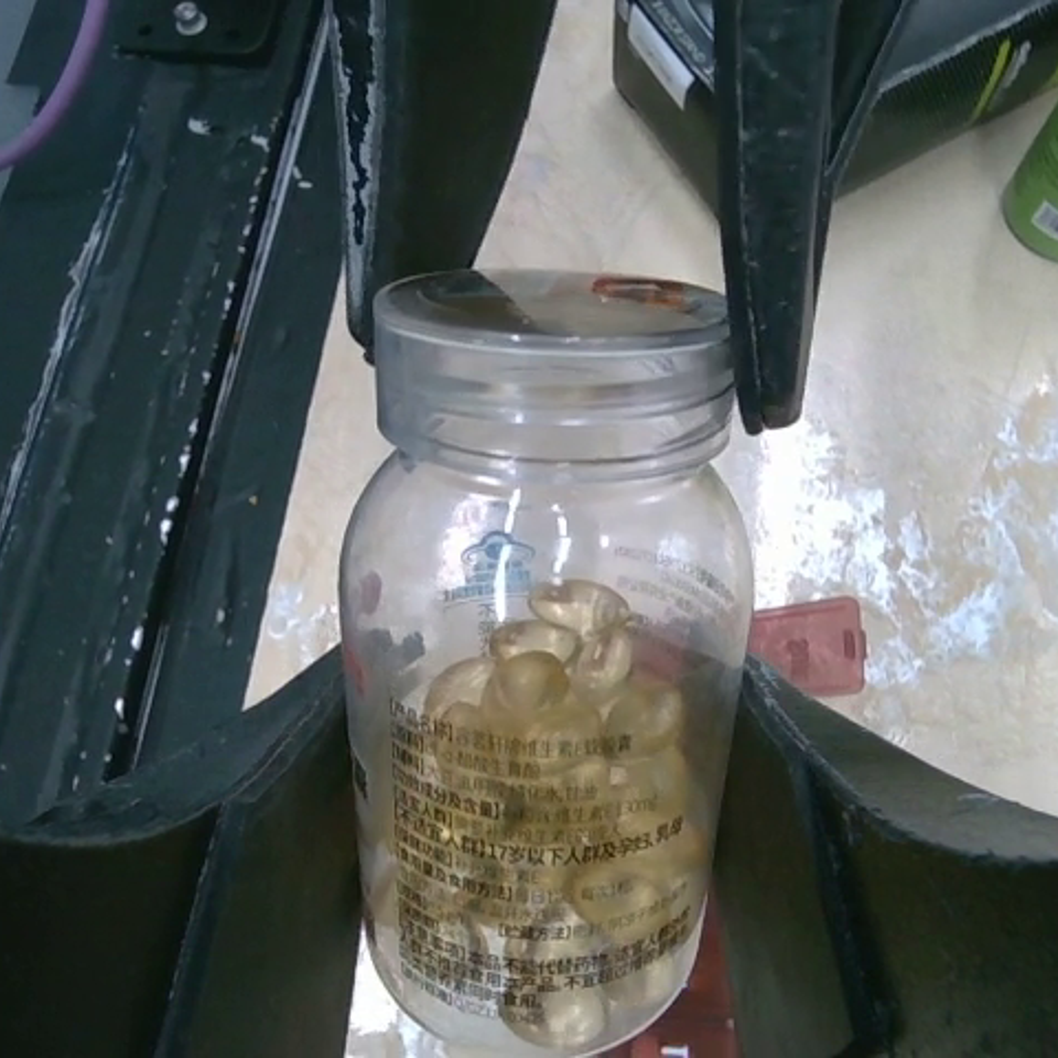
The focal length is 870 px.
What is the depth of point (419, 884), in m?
0.102
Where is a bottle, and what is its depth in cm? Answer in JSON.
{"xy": [490, 574], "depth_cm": 9.2}
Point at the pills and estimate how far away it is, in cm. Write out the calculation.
Location: (565, 884)
Endpoints: (396, 796), (702, 832)
Apparent size = √((702 - 396)² + (832 - 796)²) = 308 px
Actual size ≈ 3.7 cm
Distance from the camera = focal length · actual size / apparent size = 870 · 3.7 / 308 = 10.5 cm
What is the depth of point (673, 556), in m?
0.095
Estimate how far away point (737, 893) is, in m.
0.109
